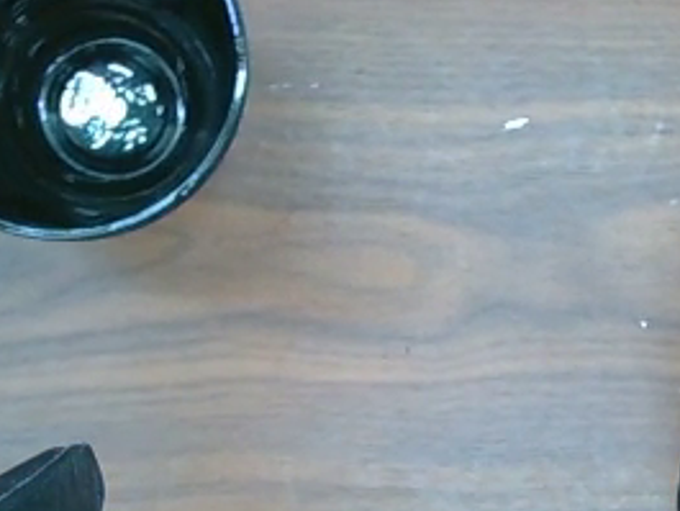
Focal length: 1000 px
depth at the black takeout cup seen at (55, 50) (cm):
33
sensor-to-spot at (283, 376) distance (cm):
36
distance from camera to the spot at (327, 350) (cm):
36
